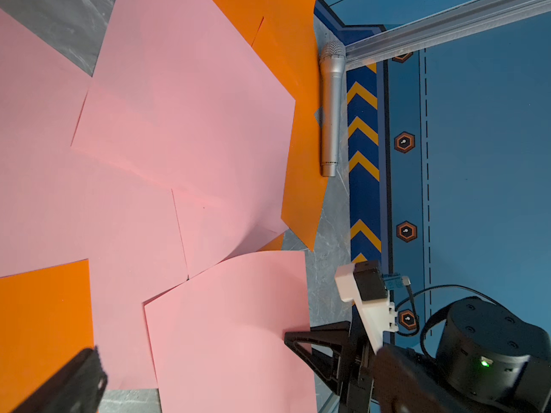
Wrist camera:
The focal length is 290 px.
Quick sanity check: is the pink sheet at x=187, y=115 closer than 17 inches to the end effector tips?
yes
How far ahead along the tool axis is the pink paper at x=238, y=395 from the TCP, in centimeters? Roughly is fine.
15
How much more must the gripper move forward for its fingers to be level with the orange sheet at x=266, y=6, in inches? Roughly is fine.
17
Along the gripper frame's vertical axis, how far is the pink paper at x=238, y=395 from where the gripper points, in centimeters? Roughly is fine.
27 down
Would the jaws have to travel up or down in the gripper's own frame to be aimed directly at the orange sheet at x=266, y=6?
up
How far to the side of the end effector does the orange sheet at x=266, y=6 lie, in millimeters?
40 right
